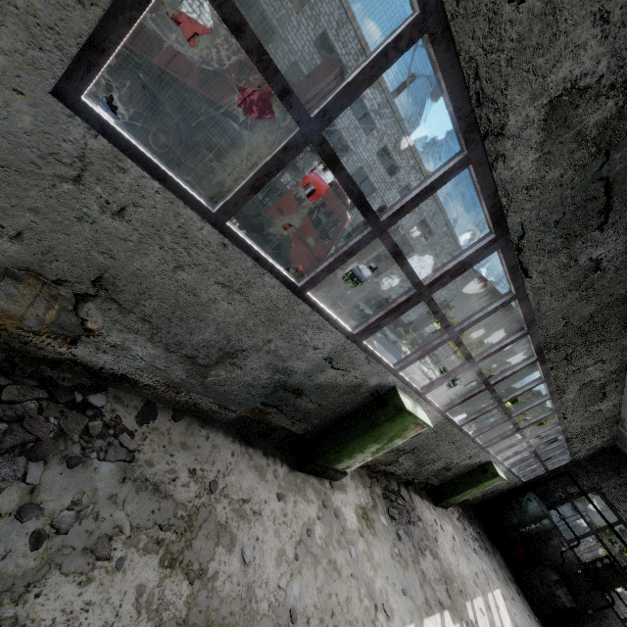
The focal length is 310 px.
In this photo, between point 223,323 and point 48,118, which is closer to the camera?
point 48,118

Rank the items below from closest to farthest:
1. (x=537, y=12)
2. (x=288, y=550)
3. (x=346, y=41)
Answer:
(x=537, y=12) → (x=288, y=550) → (x=346, y=41)

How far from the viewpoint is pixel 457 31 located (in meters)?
2.43

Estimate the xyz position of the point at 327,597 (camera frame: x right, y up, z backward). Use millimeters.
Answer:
(219, -4379, -4840)

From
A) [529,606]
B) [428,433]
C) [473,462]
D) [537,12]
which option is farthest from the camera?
[529,606]

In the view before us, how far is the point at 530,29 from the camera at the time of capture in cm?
254

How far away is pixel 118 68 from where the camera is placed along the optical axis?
9.23 m

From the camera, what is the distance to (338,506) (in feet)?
21.3

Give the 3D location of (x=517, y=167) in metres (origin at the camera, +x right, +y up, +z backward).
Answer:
(2.19, 1.57, -3.36)

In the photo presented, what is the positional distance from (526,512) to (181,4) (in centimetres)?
3214

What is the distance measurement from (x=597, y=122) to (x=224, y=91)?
8807 millimetres

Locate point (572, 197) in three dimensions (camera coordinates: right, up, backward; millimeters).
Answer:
(3167, 1419, -3832)

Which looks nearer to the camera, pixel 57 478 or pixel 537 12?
pixel 537 12

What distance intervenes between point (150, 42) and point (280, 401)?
410 inches

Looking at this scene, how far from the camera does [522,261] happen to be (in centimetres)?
438

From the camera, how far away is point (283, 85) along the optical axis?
242cm

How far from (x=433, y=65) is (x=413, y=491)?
37.3ft

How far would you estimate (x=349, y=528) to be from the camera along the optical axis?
6.33 meters

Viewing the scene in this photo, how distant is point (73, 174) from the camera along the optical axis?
2439mm

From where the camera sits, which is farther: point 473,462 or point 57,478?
point 473,462

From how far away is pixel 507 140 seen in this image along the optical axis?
10.3 ft

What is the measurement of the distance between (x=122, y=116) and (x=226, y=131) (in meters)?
10.8

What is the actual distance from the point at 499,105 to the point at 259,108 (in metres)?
7.70
